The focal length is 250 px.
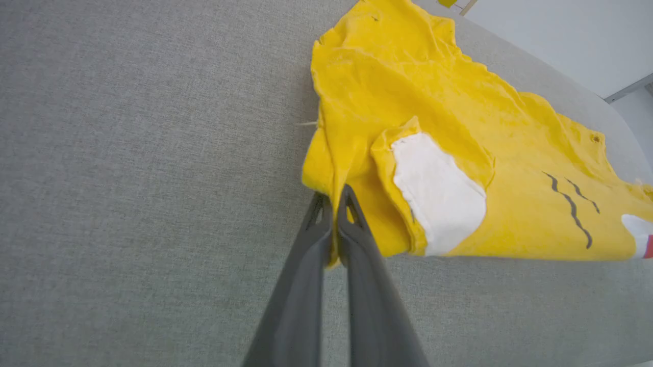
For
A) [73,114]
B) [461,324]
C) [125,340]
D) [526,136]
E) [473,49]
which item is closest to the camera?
[125,340]

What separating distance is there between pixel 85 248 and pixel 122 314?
0.042 m

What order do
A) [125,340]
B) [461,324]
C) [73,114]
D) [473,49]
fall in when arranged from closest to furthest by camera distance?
[125,340] < [73,114] < [461,324] < [473,49]

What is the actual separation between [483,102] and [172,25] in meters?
0.322

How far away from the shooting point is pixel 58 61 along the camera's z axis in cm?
15.7

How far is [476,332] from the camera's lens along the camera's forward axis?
197 mm

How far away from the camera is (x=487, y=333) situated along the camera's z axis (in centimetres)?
20.0

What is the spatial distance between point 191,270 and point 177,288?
12 millimetres

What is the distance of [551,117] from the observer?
0.316m

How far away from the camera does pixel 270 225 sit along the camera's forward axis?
0.167 metres

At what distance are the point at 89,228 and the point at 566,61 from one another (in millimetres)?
1723

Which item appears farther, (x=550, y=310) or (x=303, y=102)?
(x=550, y=310)

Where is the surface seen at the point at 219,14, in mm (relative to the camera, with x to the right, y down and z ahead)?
(-90, -137, 206)

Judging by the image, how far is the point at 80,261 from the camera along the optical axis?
0.130 m

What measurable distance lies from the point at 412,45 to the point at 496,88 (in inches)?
4.68

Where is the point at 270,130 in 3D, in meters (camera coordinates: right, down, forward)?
(-0.041, -0.033, 0.185)

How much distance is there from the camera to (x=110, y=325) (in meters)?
0.127

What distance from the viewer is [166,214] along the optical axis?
0.150 meters

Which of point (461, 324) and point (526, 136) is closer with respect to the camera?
point (461, 324)

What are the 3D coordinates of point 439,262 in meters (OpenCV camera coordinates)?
(0.093, 0.072, 0.200)

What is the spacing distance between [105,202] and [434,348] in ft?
0.797

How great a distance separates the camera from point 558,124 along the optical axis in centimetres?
31.5

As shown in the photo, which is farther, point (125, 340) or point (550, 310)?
point (550, 310)
